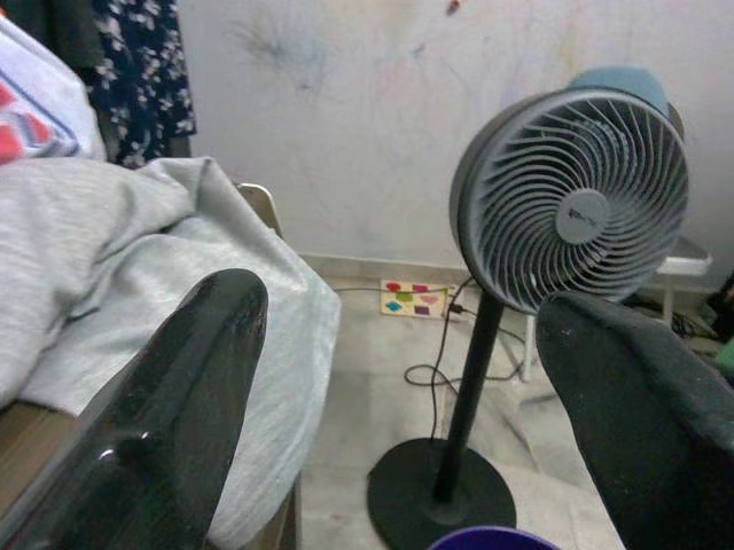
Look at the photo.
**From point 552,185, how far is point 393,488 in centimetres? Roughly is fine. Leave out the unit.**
70

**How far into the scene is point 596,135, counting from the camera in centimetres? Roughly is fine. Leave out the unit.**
50

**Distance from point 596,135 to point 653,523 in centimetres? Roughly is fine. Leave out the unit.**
51

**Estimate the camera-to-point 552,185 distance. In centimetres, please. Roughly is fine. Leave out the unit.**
51

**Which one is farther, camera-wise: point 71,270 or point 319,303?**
point 319,303

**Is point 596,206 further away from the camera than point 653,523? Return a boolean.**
true

